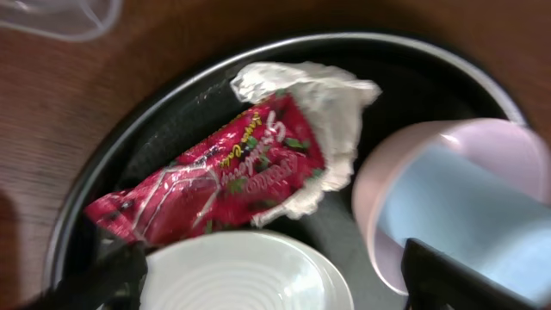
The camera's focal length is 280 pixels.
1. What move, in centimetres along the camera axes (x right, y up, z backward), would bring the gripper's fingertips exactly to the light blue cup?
(9.1, 0.7, -4.6)
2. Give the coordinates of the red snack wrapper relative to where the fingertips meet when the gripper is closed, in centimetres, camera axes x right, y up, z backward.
(-2.0, 2.4, -6.6)
